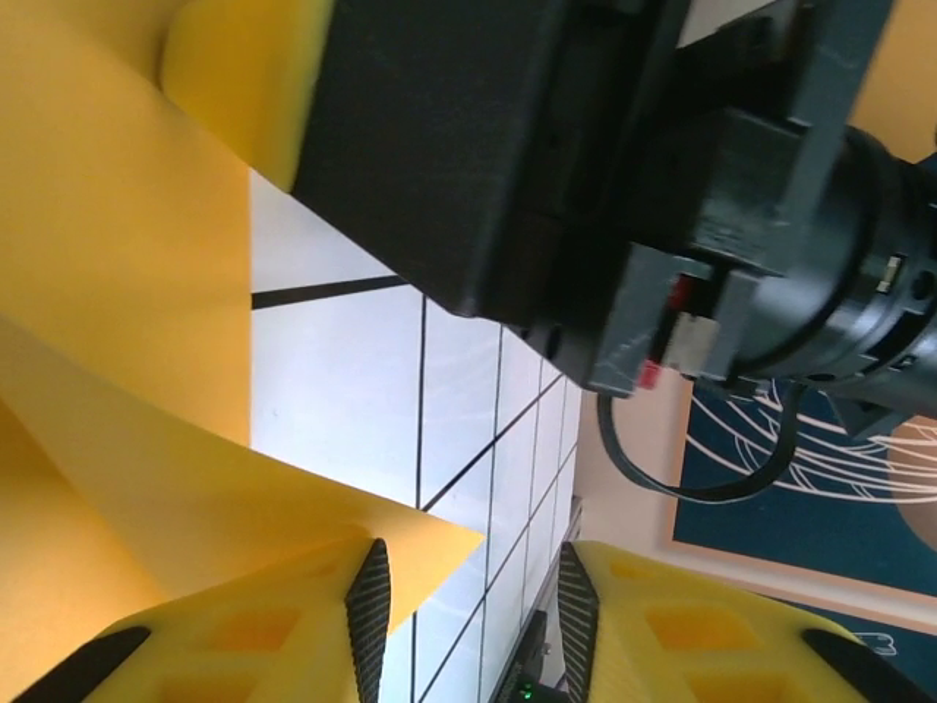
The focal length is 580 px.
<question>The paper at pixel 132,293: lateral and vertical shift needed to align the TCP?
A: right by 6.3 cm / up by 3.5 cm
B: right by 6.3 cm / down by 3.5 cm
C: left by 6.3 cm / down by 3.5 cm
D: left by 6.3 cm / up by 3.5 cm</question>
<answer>D</answer>
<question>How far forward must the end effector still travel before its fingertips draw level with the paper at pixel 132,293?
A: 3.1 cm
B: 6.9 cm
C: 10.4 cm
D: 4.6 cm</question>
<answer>A</answer>
